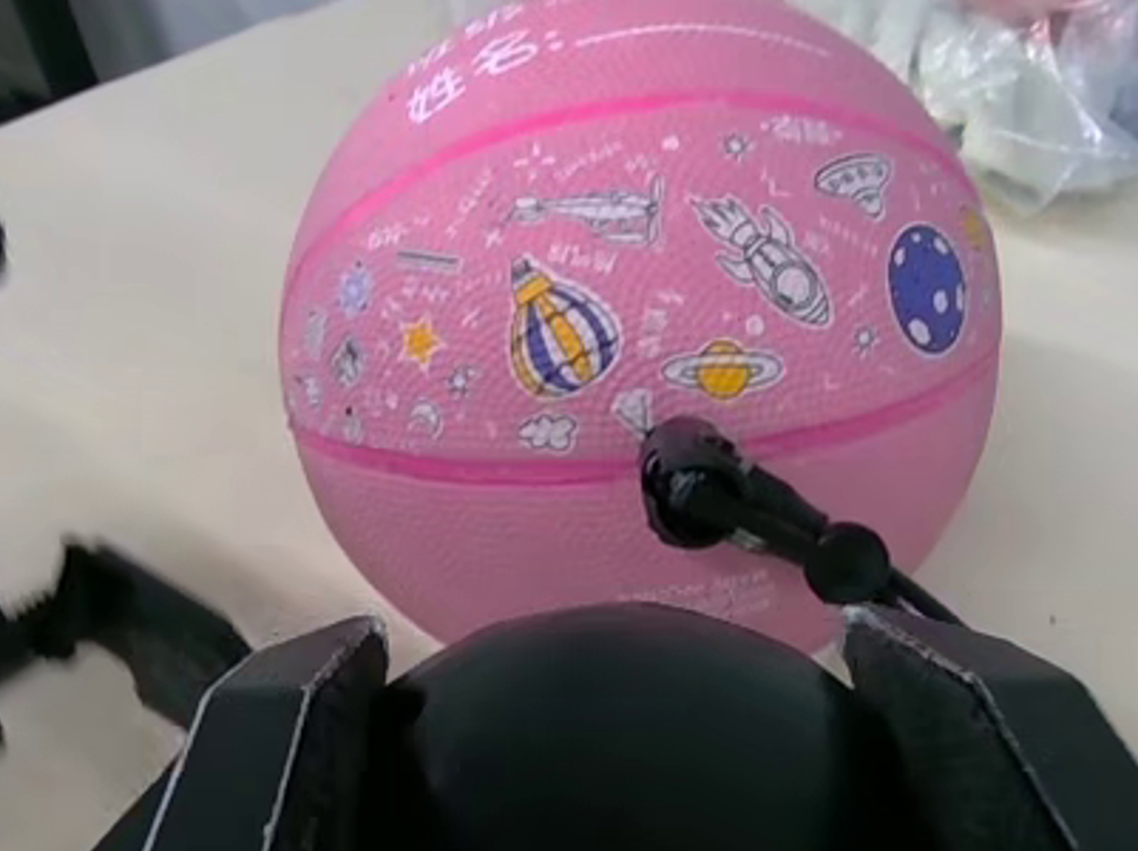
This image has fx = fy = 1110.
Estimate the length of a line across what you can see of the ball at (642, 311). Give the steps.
Real span ≈ 16.9 cm
Edges: (285, 303), (1000, 320)
Span in pixels = √((1000 − 285)² + (320 − 303)²) = 715 px
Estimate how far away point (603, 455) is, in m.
0.23
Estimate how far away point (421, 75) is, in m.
0.25
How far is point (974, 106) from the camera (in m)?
0.46
